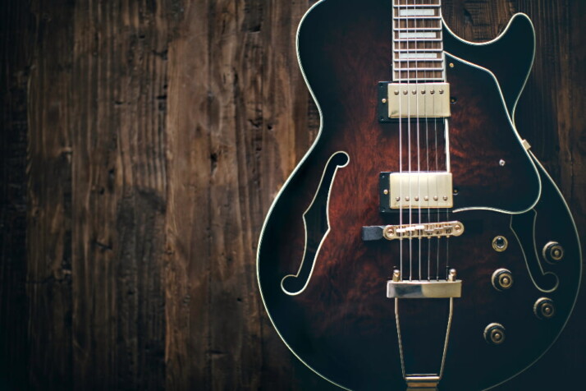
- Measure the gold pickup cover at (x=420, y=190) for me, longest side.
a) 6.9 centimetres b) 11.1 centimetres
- a) 6.9 centimetres
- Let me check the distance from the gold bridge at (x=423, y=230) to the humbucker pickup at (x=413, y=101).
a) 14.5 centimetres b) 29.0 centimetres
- a) 14.5 centimetres
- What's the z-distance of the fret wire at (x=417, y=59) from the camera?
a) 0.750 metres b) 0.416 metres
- a) 0.750 metres
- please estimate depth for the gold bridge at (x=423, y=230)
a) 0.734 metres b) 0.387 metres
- a) 0.734 metres
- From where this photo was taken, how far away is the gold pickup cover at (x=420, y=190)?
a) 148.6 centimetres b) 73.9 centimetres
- b) 73.9 centimetres
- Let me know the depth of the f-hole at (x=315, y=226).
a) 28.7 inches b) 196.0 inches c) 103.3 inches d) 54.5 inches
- a) 28.7 inches
